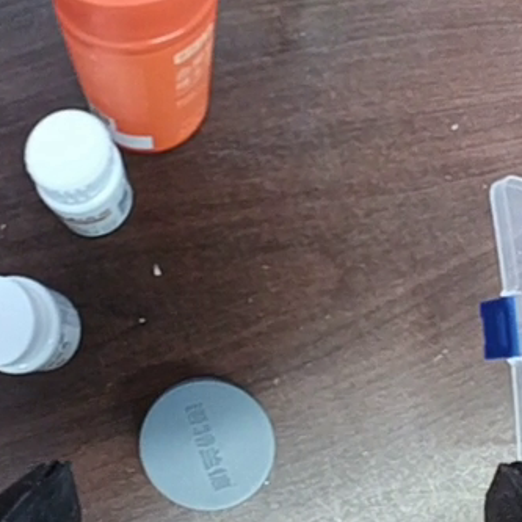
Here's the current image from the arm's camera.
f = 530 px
In this photo, which edge of the bottle at pixel <16, 326> faces toward the blue latch: left or right?
a) left b) right
Answer: b
Between the blue latch and the bottle at pixel <16, 326>, which has the smaller pixel column number, counting from the image's left edge: the blue latch or the bottle at pixel <16, 326>?
a) the bottle b) the blue latch
Answer: a
